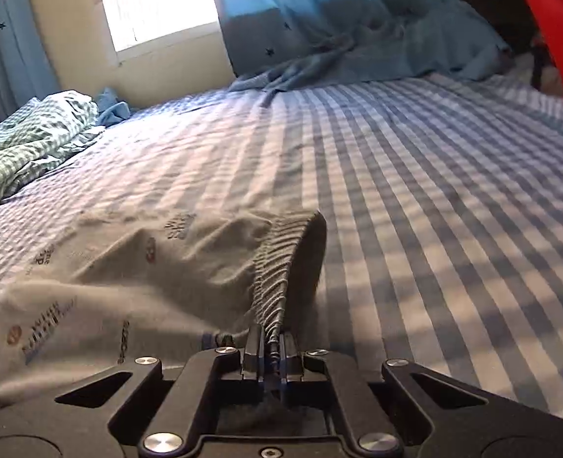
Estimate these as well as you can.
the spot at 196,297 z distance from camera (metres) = 0.200
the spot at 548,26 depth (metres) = 0.412
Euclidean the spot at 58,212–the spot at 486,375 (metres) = 0.605
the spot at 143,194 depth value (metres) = 0.493
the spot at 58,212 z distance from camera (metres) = 0.522
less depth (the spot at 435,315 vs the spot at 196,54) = spot at 435,315
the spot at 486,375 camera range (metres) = 0.153
